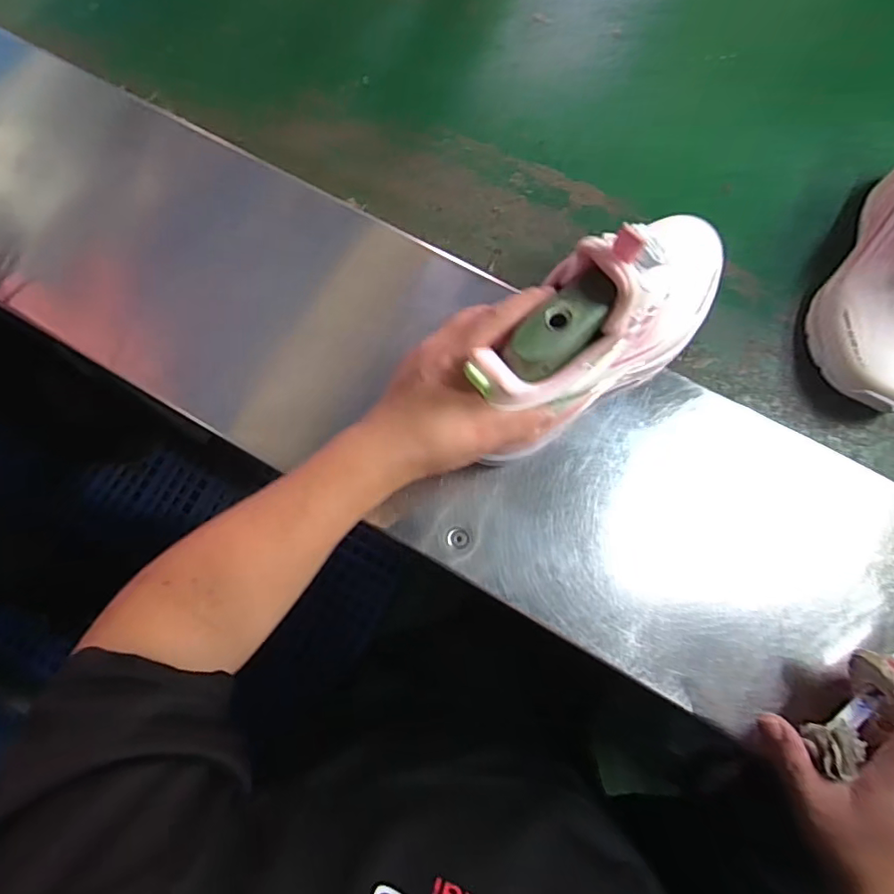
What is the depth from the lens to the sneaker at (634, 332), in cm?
37.7
